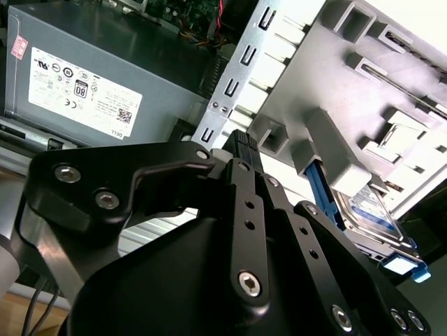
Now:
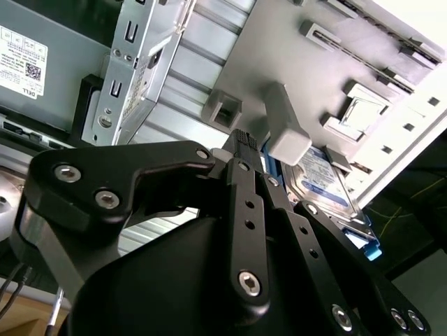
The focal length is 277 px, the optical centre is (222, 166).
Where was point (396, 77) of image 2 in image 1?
[437, 106]
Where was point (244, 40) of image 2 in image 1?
[291, 70]
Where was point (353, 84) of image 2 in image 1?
[393, 111]
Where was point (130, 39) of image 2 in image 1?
[229, 94]
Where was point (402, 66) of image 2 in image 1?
[441, 94]
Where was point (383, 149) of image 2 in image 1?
[415, 169]
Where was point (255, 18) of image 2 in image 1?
[304, 50]
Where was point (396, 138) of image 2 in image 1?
[428, 159]
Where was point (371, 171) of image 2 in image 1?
[402, 189]
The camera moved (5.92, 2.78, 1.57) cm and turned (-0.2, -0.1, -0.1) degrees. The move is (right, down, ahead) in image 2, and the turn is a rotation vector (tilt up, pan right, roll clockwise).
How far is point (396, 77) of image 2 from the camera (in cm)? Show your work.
Same point in image 1: (437, 106)
Lens distortion: small
With the camera's turn undone = (437, 106) rotated by (0.2, 0.1, 0.1) degrees = (438, 105)
Shift in x = 438 - 396 = 42 px
Pixels from centre = 438 - 222 = 216 px
Depth = (focal length × move right - pixels from centre × move ahead) / shift = (277 × 5.92 - 216 × 1.57) / 42 = (1639.84 - 339.12) / 42 = 1300.72 / 42 = 31.0 cm
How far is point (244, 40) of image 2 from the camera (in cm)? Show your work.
Same point in image 1: (291, 70)
Lens distortion: small
With the camera's turn undone = (291, 70) rotated by (0.2, 0.1, 0.1) degrees = (292, 69)
Shift in x = 292 - 244 = 48 px
Pixels from centre = 292 - 222 = 70 px
Depth = (focal length × move right - pixels from centre × move ahead) / shift = (277 × 5.92 - 70 × 1.57) / 48 = (1639.84 - 109.9) / 48 = 1529.94 / 48 = 31.9 cm
